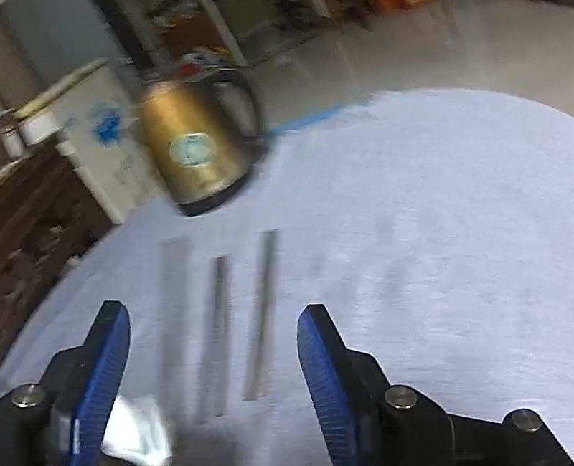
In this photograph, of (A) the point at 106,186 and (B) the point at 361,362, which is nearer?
(B) the point at 361,362

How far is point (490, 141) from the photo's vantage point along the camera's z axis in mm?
489

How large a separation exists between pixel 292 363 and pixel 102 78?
2.341 metres

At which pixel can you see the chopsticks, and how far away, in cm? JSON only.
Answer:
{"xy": [263, 319], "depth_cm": 43.4}

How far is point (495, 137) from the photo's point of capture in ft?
1.613

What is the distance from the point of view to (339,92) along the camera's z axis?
8.719 ft

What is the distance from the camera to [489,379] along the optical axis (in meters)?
0.277

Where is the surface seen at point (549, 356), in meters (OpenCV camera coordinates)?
(0.190, 0.089, 0.264)

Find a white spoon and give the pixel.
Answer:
(145, 430)

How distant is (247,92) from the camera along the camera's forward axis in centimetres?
69.7

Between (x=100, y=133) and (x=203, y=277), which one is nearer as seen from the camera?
(x=203, y=277)

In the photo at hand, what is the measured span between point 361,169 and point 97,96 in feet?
6.458

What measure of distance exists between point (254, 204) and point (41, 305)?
0.409 m

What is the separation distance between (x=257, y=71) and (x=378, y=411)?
4.221 meters

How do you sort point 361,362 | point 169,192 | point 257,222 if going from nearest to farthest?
point 361,362
point 257,222
point 169,192

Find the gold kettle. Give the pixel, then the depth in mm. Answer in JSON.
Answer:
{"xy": [199, 150], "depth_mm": 638}

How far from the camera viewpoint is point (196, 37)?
13.652ft

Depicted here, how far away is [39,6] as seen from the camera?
2315 mm

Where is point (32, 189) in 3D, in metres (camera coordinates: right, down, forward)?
(-0.516, -0.083, 0.789)

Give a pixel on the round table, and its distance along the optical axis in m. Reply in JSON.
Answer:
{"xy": [525, 265], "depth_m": 0.335}

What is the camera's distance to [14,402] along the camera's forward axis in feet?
0.227
